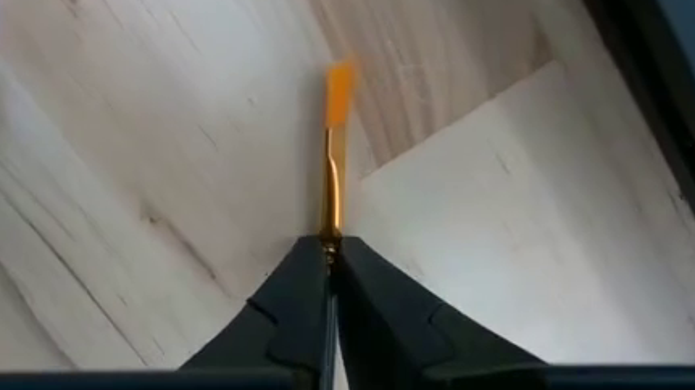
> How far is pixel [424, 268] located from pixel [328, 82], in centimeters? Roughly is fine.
Approx. 4 centimeters
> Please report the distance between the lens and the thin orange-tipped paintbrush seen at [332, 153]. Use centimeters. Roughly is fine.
Approx. 10 centimeters
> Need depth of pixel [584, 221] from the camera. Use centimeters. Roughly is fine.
Approx. 11 centimeters
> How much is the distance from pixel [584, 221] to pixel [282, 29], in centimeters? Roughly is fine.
Approx. 7 centimeters
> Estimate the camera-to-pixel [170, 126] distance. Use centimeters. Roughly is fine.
Approx. 10 centimeters
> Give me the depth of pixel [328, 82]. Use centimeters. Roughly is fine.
Approx. 10 centimeters
